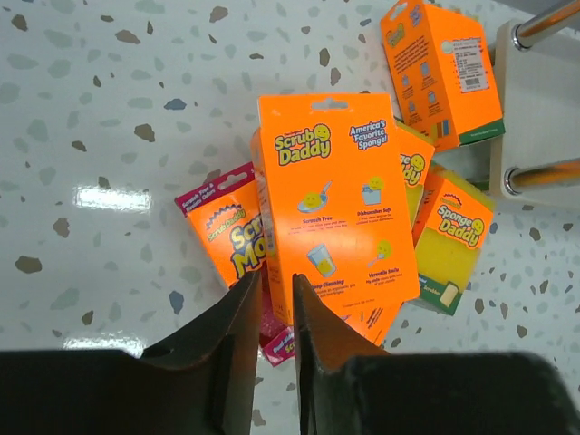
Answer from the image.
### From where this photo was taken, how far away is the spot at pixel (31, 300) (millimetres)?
around 290 mm

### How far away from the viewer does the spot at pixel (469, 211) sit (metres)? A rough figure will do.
around 0.35 m

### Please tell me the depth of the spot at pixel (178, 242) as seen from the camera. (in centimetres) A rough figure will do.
around 33 cm

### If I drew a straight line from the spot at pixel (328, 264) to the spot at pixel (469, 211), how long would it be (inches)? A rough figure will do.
around 7 in

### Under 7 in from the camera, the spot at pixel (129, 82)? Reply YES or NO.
NO

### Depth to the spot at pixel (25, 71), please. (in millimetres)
around 295 mm

